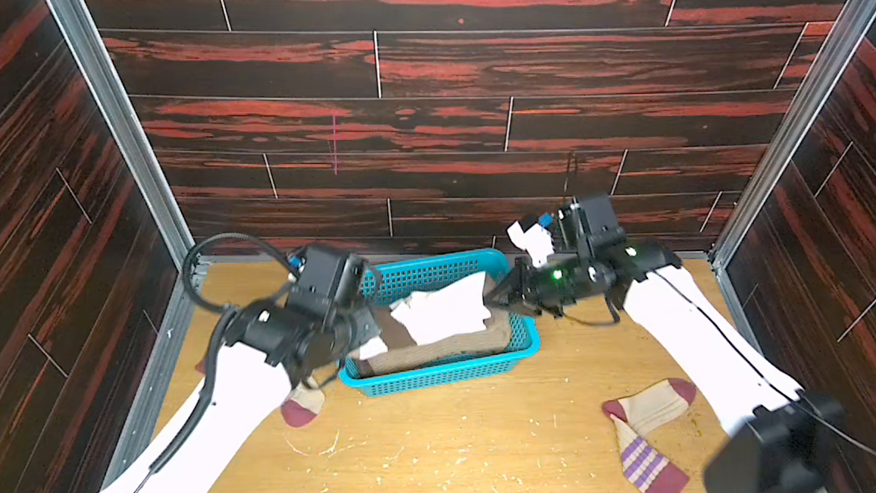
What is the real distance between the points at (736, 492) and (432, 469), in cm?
50.7
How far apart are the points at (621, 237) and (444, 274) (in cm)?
47.8
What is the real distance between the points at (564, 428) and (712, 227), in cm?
58.6
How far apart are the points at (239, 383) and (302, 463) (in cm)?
49.6
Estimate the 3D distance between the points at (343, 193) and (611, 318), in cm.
61.6
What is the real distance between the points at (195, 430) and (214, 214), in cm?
80.4
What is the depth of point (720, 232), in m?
1.209
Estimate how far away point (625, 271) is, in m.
0.604
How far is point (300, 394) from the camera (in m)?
1.008
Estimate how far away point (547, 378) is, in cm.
103.6
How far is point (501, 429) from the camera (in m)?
0.967
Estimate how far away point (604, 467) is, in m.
0.929
